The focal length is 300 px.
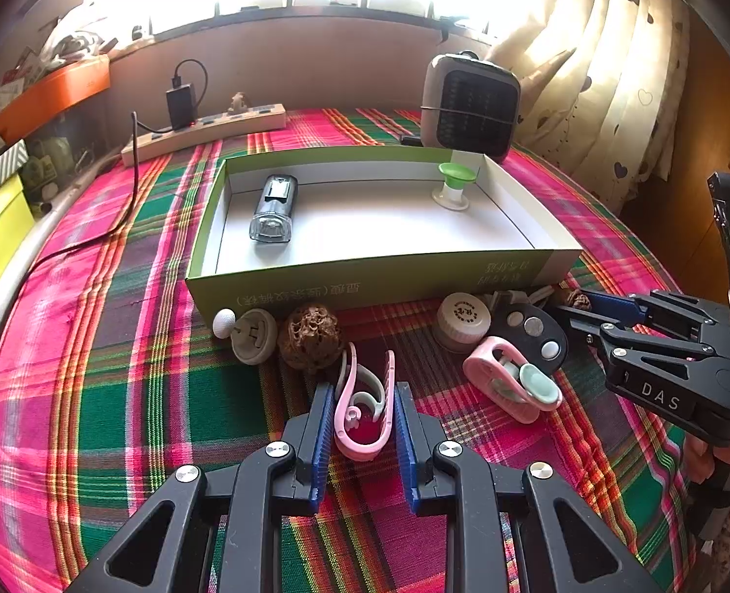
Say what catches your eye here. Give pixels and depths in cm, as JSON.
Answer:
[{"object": "open green box", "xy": [362, 276], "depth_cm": 14.0}, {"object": "pink clip", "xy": [362, 423], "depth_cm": 10.6}, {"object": "grey round plug", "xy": [254, 335], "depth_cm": 12.7}, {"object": "green-topped knob", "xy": [454, 186], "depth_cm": 23.0}, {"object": "black disc", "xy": [532, 335], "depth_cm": 13.6}, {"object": "white capped jar", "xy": [461, 320], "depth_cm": 13.9}]

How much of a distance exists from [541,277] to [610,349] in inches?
3.17

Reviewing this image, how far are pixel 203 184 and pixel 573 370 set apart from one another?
33.5cm

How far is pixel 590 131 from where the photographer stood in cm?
51.7

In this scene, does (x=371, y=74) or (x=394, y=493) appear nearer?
(x=394, y=493)

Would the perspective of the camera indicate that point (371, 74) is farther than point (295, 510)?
Yes

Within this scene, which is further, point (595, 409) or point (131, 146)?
point (131, 146)

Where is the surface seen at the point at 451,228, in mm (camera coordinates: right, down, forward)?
(66, -52, 220)

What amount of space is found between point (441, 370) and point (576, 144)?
79.4cm

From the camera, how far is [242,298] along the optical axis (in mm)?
132

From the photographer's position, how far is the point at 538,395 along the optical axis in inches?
4.34

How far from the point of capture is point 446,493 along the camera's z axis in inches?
2.35

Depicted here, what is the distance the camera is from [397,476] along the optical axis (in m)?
0.10

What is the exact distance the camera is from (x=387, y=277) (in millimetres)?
144

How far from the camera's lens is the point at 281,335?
124mm

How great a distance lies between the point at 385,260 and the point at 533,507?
11.2cm

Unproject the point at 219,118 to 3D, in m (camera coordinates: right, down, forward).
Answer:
(-0.209, -0.262, 0.346)

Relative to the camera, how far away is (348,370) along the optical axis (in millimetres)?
120
